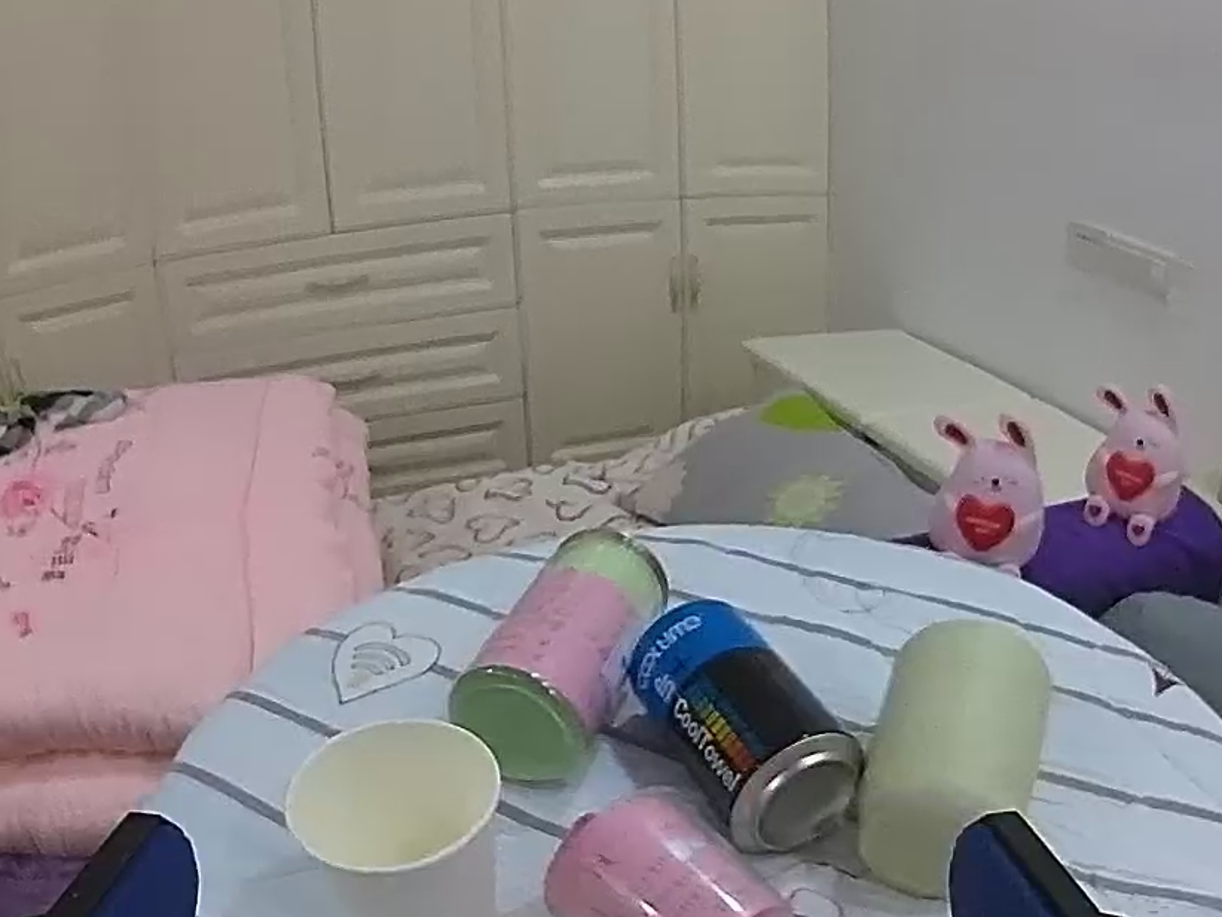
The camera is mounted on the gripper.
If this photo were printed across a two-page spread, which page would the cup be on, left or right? Left
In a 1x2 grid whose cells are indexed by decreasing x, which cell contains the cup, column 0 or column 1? Column 1
